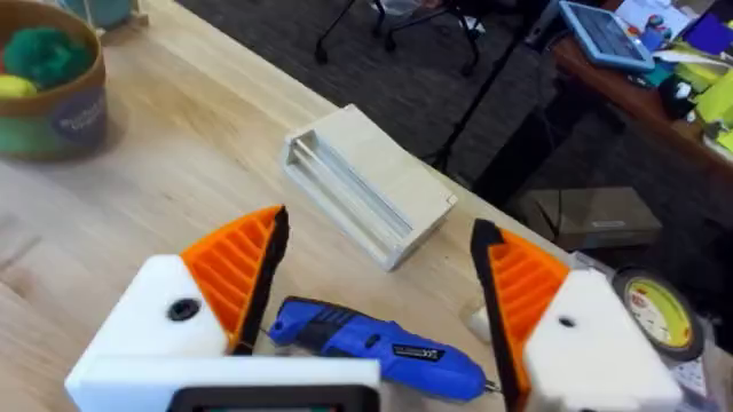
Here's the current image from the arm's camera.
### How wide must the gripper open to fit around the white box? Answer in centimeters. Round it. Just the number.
12

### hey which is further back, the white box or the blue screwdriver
white box

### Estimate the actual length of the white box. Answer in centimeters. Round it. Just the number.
19

